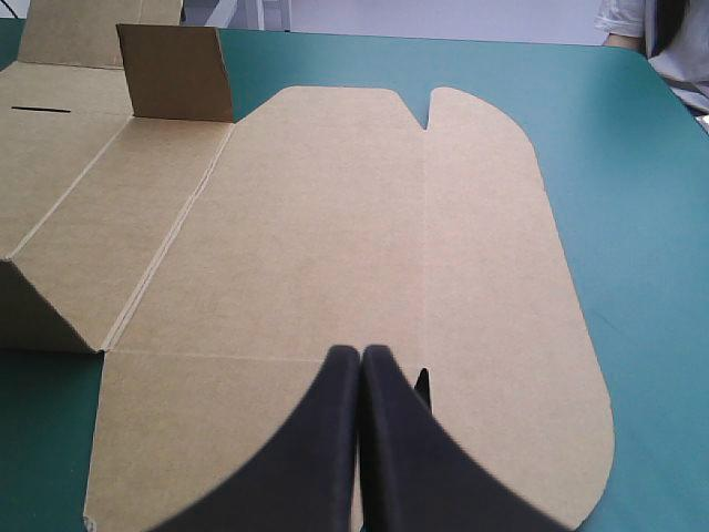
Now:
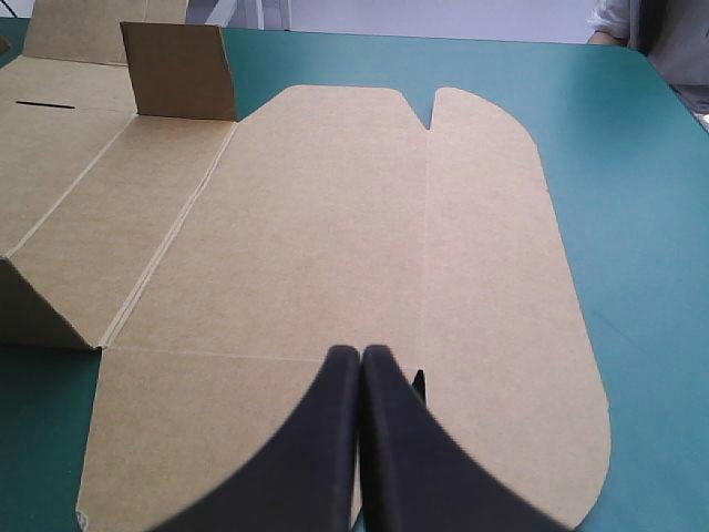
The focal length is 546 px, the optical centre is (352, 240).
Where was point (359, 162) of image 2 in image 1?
[357, 162]
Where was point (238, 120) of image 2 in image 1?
[235, 121]
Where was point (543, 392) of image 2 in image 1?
[546, 389]
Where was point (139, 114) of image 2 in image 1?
[135, 116]
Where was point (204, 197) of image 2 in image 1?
[203, 199]
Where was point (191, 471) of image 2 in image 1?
[197, 473]
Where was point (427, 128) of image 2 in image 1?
[424, 127]
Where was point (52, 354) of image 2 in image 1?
[54, 358]
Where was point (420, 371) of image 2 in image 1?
[424, 370]
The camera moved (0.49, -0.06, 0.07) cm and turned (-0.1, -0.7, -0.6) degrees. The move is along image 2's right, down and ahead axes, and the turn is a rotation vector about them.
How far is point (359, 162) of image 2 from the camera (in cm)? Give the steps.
In image 1: (357, 162)
Lens distortion: small
With the camera's turn undone = (357, 162) rotated by (0.1, 0.7, 0.6) degrees = (364, 161)
Shift in x = 364 - 359 = 5 px, too small to triangulate
Estimated depth ~ 47.8 cm
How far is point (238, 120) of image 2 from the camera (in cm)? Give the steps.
In image 1: (235, 121)
Lens distortion: small
With the camera's turn undone = (235, 121) rotated by (0.1, 0.7, 0.6) degrees = (243, 119)
Shift in x = 243 - 238 = 5 px, too small to triangulate
Estimated depth ~ 52.2 cm
